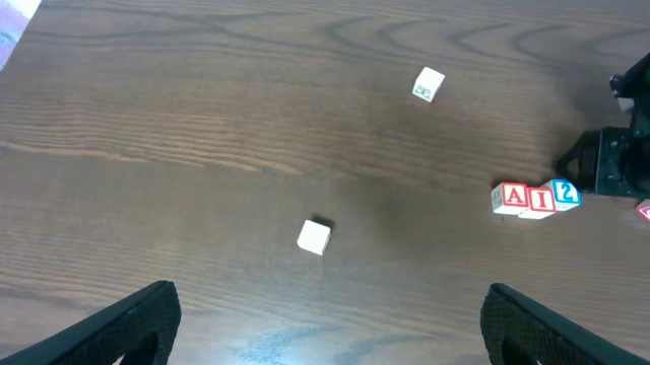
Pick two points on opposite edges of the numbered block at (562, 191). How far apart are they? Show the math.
Physical size ≈ 3.8 cm
Edge pixels: (555, 179), (572, 208)
Size in the image = √((572 - 555)² + (208 - 179)²) = 34 px
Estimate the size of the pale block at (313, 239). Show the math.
Physical size ≈ 3.3 cm
Edge pixels: (309, 251), (319, 224)
Size in the image = √((319 - 309)² + (251 - 224)²) = 29 px
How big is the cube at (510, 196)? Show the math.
Physical size ≈ 3.9 cm
Edge pixels: (510, 183), (510, 214)
Size in the image = 214 - 183 = 31 px
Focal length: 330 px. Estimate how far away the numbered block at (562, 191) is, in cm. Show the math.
Depth = focal length · physical size / size in the image = 330 · 3.8 / 34 = 36.9 cm
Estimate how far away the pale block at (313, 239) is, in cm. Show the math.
Depth = focal length · physical size / size in the image = 330 · 3.3 / 29 = 37.6 cm
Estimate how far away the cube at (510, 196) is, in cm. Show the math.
Depth = focal length · physical size / size in the image = 330 · 3.9 / 31 = 41.5 cm
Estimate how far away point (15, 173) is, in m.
0.463
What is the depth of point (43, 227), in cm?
43.3
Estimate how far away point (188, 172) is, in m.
0.452
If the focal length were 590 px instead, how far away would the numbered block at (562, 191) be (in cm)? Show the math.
Depth = focal length · physical size / size in the image = 590 · 3.8 / 34 = 65.9 cm
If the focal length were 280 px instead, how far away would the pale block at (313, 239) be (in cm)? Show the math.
Depth = focal length · physical size / size in the image = 280 · 3.3 / 29 = 31.9 cm
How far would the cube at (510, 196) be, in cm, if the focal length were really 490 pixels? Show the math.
Depth = focal length · physical size / size in the image = 490 · 3.9 / 31 = 61.6 cm
